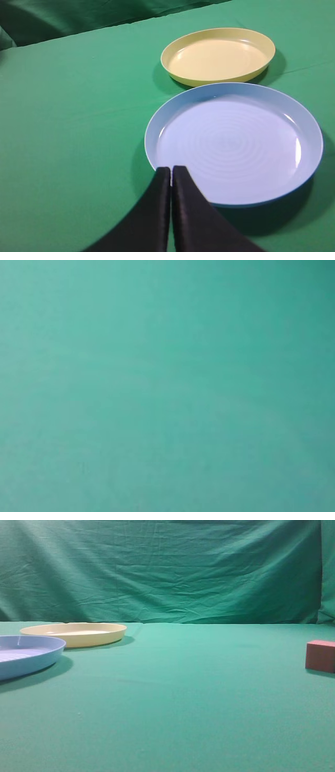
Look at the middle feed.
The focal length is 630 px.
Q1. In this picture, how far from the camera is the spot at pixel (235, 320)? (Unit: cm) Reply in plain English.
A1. The depth of the spot at pixel (235, 320) is 45.0cm.

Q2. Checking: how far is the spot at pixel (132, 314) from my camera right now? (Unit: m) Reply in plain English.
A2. Seen from the camera, the spot at pixel (132, 314) lies at a depth of 0.434m.

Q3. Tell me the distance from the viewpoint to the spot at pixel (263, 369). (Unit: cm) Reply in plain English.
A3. In camera coordinates, the spot at pixel (263, 369) has a depth of 40.8cm.

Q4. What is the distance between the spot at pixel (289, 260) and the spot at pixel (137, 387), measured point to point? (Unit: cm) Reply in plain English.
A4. Straight-line distance, the spot at pixel (289, 260) to the spot at pixel (137, 387): 24.0cm.

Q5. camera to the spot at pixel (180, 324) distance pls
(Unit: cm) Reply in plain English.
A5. The distance from the camera to the spot at pixel (180, 324) is 43.4cm.

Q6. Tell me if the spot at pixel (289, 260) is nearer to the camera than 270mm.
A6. No.

